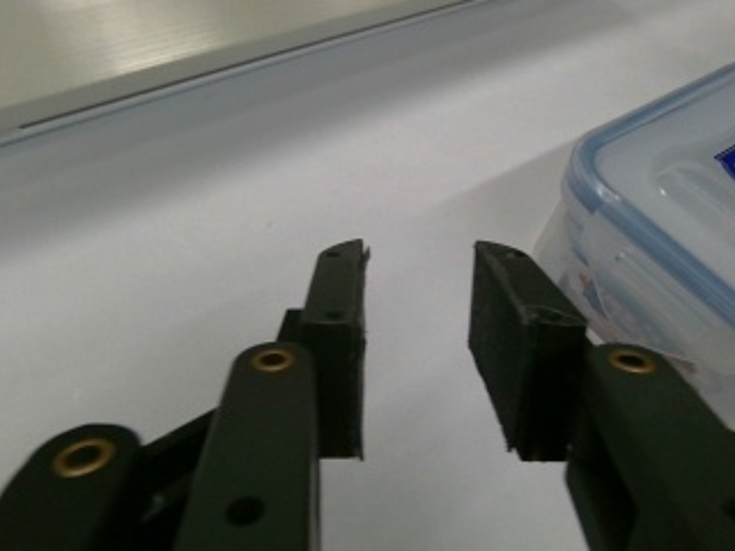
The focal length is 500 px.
[request] Give the depth of pixel (3, 99) relative to the camera.
[reply] 178 millimetres
[request] Do you think pixel (690, 304) or pixel (573, 111) is closer to the camera?
[reply] pixel (690, 304)
[request] Need the farther of pixel (499, 37) and pixel (697, 363) from the camera.
[reply] pixel (499, 37)
[request] Work out which of pixel (421, 187) and pixel (499, 517) is closer to the camera.
[reply] pixel (499, 517)
[request] Not the pixel distance, the real one: how far is pixel (499, 517) from pixel (573, 111)?
[reply] 188 millimetres
[request] What distance separates pixel (421, 187) from pixel (3, 99)?
[reply] 155 millimetres
[request] Report the point-to-point distance between pixel (499, 37) and pixel (697, 363).
[reply] 206 millimetres
